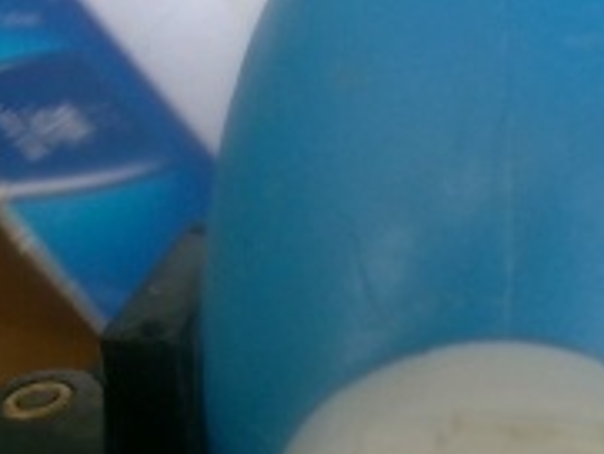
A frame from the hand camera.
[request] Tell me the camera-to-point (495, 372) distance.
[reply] 0.059 meters
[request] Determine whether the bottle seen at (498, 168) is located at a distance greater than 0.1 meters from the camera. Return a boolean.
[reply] False
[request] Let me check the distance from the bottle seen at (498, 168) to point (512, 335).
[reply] 0.015 meters
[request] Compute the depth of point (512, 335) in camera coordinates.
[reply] 0.062 meters
